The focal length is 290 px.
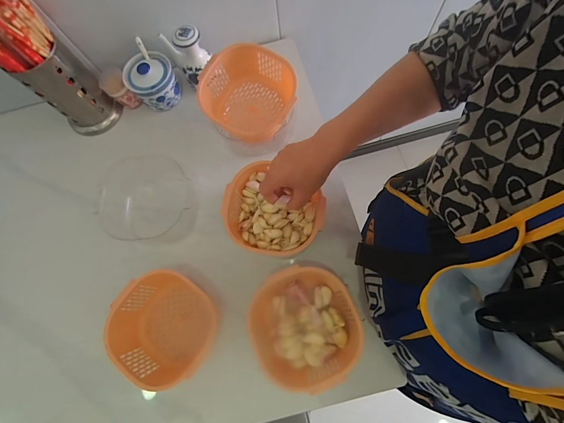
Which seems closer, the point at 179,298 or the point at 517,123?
the point at 517,123

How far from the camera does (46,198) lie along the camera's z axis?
0.58 metres

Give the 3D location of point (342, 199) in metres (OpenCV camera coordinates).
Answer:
(0.111, -0.022, 0.527)

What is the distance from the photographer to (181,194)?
560 mm

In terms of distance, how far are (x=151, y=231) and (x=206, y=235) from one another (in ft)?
0.36

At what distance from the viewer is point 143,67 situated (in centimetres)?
54.3

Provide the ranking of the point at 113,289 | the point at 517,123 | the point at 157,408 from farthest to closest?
1. the point at 113,289
2. the point at 157,408
3. the point at 517,123

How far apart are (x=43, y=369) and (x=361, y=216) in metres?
1.09

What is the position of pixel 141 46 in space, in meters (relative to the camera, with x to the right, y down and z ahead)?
(-0.275, -0.323, 0.558)

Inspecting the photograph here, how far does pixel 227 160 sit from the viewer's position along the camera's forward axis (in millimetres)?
558

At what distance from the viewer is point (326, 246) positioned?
1.668 feet

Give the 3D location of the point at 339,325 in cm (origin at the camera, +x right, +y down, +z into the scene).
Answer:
(8.8, 17.6, 44.0)

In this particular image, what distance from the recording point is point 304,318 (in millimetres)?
452

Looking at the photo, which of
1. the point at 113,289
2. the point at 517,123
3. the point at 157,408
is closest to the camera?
the point at 517,123

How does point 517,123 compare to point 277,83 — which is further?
point 277,83

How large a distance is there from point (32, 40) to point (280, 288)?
0.54 m

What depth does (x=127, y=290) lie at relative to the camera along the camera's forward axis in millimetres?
441

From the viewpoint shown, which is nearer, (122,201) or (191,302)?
(191,302)

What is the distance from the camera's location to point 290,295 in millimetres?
464

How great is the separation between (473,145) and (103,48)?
0.67 meters

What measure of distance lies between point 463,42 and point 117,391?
0.68 metres

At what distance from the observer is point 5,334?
0.50m

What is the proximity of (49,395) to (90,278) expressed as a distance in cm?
18.8
